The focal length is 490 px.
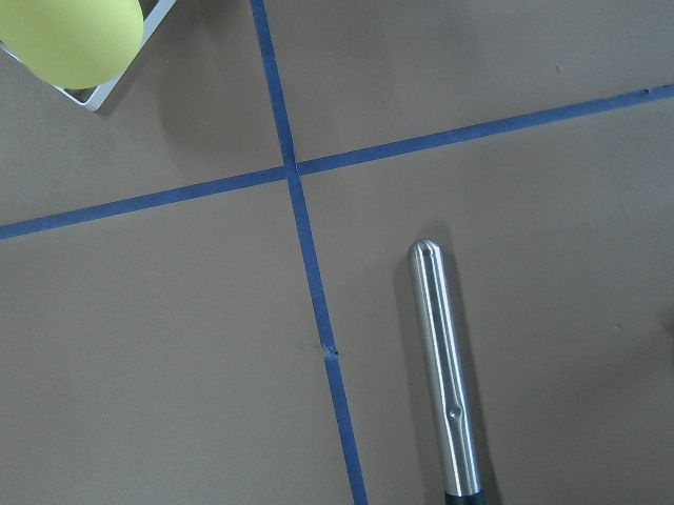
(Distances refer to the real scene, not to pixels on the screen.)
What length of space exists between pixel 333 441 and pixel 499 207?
0.208 m

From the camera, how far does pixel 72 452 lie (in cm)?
35.9

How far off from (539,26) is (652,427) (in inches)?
11.88

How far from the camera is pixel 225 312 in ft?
1.177

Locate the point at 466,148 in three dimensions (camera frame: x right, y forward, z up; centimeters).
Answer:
(9.4, 35.8, 7.8)

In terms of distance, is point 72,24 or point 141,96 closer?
point 72,24

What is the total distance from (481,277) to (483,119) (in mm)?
115

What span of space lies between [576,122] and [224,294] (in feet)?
0.937

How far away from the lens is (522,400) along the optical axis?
1.154 ft

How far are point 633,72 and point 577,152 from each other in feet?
0.236

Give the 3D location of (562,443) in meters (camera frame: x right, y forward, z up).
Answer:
(0.161, 0.350, -0.135)

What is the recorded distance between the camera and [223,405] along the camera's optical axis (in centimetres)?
35.7

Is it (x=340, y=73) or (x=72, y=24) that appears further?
(x=340, y=73)

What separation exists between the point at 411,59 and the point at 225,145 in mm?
151

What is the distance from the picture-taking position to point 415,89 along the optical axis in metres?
0.360

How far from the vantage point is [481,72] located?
359 mm

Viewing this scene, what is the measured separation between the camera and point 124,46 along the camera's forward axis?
10.91 inches

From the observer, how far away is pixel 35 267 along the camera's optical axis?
1.191 feet

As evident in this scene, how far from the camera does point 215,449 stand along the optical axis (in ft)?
1.169

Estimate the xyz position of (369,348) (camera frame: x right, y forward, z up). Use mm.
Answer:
(23, 355, -68)

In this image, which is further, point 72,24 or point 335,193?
point 335,193
